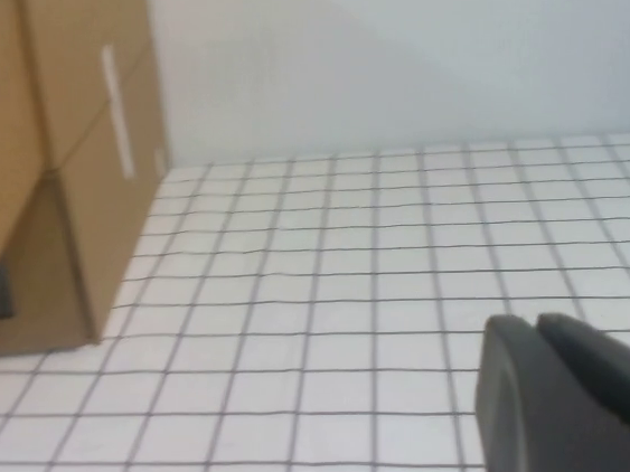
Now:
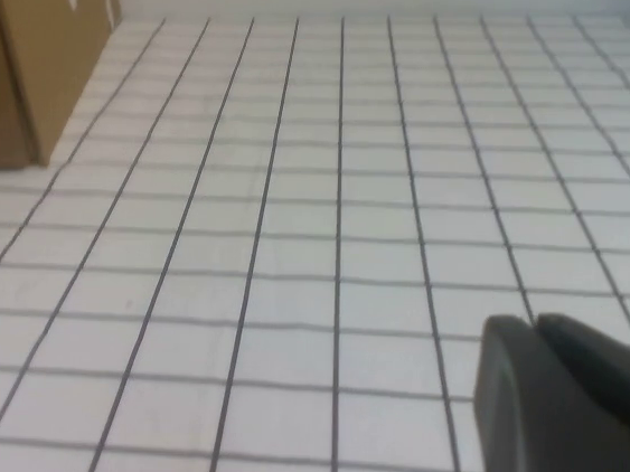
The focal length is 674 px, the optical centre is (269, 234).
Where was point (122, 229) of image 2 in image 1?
[172, 413]
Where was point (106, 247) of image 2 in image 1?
[157, 435]
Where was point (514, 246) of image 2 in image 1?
hidden
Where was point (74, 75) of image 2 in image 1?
[125, 241]
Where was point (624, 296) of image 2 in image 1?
out of view
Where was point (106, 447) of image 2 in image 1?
out of view
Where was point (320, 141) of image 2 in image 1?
[359, 298]
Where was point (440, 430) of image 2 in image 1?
out of view
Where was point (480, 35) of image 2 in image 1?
[513, 164]
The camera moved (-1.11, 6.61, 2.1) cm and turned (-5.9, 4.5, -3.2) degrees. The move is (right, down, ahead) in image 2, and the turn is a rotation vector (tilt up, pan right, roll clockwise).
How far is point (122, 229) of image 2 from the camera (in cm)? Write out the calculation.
Same point in image 1: (172, 413)
Lens distortion: small
Without the rotation = (172, 413) rotated by (5.9, -4.5, 3.2) degrees = (112, 335)
Shift in y = 335 − 229 = 106 px
Pixels from centre = 335 − 234 = 101 px
Depth = (focal length × move down − pixels from centre × move ahead) ÷ shift = (674 × 6.61 − 101 × 2.1) ÷ 106 = (4455.14 − 212.1) ÷ 106 = 4243.04 ÷ 106 = 40.0 cm
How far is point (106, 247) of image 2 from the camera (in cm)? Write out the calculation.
Same point in image 1: (157, 435)
Lens distortion: small
Without the rotation = (157, 435) rotated by (5.9, -4.5, 3.2) degrees = (96, 356)
Shift in y = 356 − 247 = 109 px
Pixels from centre = 356 − 234 = 122 px
Depth = (focal length × move down − pixels from centre × move ahead) ÷ shift = (674 × 6.61 − 122 × 2.1) ÷ 109 = (4455.14 − 256.2) ÷ 109 = 4198.94 ÷ 109 = 38.5 cm
